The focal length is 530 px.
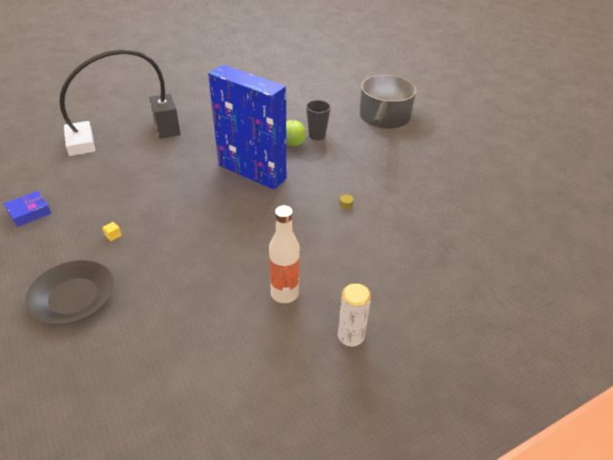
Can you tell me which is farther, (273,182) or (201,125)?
(201,125)

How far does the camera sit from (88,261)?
115.9 centimetres

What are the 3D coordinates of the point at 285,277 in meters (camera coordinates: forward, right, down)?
(1.055, -0.043, 0.094)

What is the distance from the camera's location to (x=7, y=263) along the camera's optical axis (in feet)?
3.870

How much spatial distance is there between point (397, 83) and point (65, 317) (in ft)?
3.892

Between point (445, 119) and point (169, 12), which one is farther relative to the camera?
point (169, 12)

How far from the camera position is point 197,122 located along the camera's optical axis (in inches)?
63.84

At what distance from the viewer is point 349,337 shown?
1010 mm

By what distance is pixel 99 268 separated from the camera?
114.9 cm

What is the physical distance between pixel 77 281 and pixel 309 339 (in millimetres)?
516

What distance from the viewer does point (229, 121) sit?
4.371ft

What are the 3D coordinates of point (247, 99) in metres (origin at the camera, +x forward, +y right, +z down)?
(1.250, -0.139, -0.311)

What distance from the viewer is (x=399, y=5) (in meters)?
2.388

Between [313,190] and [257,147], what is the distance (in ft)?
0.610

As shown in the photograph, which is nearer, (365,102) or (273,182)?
(273,182)

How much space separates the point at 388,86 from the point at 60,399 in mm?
1288

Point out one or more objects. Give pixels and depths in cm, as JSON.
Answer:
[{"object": "cube", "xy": [111, 231], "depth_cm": 122.2}, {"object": "pot", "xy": [390, 92], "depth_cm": 171.4}, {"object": "box", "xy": [249, 125], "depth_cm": 129.9}, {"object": "cup", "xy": [317, 119], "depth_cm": 150.7}]

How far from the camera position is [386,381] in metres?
0.980
